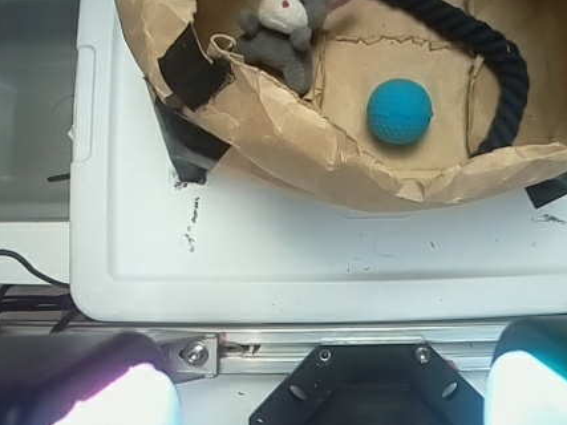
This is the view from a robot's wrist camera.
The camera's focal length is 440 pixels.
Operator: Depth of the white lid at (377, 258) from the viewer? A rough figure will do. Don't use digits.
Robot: eleven inches
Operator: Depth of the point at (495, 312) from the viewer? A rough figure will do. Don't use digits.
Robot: eleven inches
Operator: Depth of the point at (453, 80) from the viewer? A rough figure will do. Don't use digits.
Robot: eleven inches
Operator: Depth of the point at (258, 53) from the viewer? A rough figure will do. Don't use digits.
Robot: eleven inches
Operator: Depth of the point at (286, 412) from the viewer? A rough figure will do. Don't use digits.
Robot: ten inches
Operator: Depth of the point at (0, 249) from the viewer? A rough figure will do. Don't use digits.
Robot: thirteen inches
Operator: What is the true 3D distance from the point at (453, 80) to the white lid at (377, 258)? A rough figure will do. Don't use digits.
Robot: five inches
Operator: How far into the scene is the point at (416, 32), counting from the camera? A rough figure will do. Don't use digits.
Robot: twelve inches
